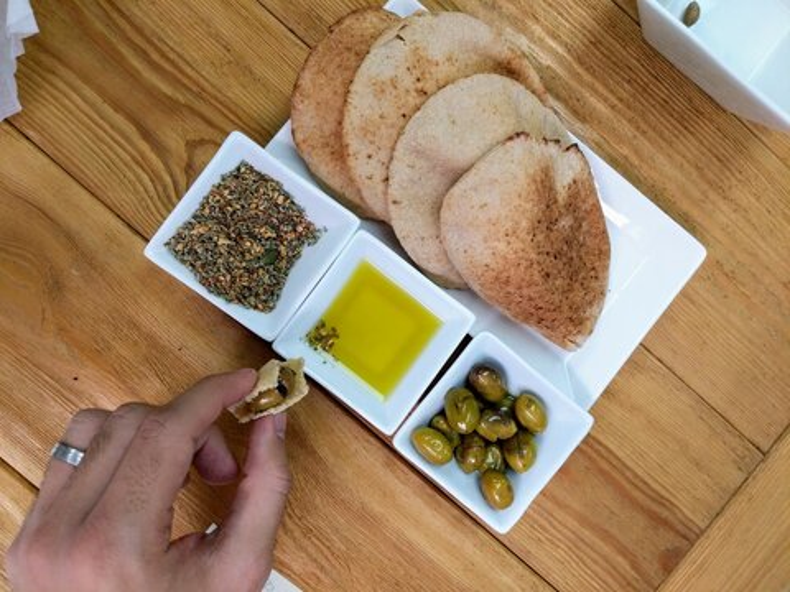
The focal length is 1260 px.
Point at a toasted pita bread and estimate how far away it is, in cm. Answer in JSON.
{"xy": [532, 237], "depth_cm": 68.6}
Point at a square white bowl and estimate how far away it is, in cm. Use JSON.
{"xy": [308, 259], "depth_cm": 72.0}
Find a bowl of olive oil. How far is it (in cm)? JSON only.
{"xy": [376, 333], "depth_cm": 72.6}
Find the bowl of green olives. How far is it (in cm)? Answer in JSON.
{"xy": [492, 433], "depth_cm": 71.0}
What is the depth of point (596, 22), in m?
0.764
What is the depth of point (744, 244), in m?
0.770
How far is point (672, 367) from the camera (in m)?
0.766
